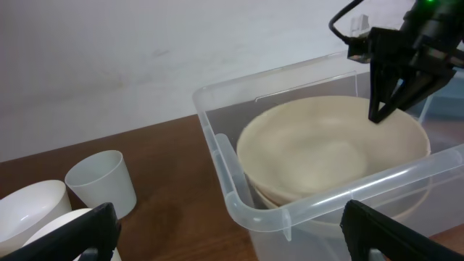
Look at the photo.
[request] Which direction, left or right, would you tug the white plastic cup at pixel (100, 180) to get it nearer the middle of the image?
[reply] right
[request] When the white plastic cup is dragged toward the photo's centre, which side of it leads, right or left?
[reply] right
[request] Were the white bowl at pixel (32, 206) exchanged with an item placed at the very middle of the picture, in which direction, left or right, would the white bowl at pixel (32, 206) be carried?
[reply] right
